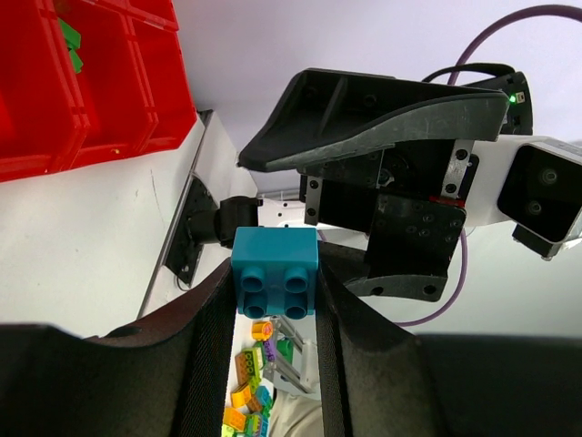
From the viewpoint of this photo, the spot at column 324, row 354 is 10.4 centimetres away.
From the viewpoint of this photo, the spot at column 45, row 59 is 33.6 centimetres away.
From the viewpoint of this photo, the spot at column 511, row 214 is 19.3 centimetres away.
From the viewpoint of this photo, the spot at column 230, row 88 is 74.4 centimetres away.
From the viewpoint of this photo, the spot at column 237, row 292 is 13.2 centimetres away.
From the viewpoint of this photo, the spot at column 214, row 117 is 79.9 centimetres away.
